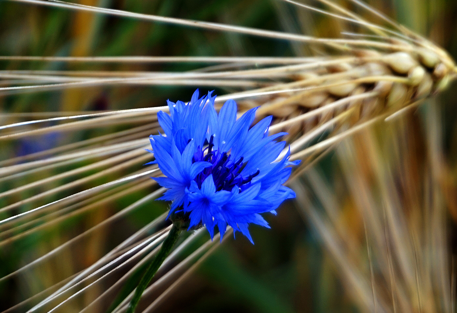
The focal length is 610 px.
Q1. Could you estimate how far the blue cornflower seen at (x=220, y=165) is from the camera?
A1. 13.0 centimeters

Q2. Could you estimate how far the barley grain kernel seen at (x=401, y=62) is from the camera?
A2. 18.3 centimeters

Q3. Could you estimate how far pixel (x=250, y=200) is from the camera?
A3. 11.2 centimeters

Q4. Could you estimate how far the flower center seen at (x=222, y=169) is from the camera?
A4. 12.9 centimeters

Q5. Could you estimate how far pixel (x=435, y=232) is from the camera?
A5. 20.3 centimeters

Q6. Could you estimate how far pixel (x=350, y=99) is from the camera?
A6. 17.3 centimeters

